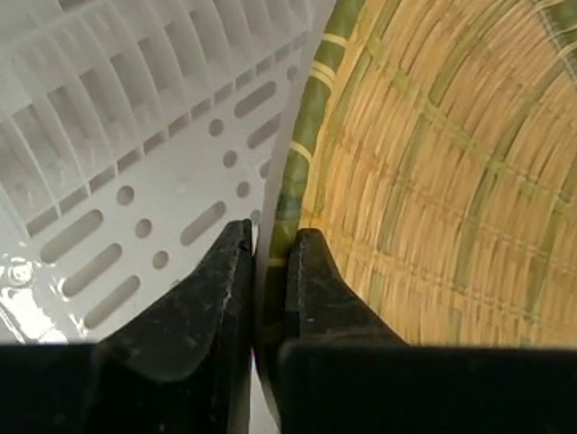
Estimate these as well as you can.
**Question:** For the surface at x=190, y=96 and the surface at x=475, y=233, how much farther from the camera is the first? Roughly is fine.
**Answer:** 6cm

**Question:** Are the camera and the surface at x=123, y=270 separated by more than 20cm?
**Answer:** yes

**Question:** In three-dimensional space, how far apart are the surface at x=244, y=318 and the surface at x=475, y=233? Roughly is fine.
**Answer:** 15cm

**Question:** What is the distance between the camera and the surface at x=244, y=318? Roughly is fine.
**Answer:** 10cm

**Question:** Depth of the surface at x=137, y=155 from the viewer? Roughly is fine.
**Answer:** 27cm

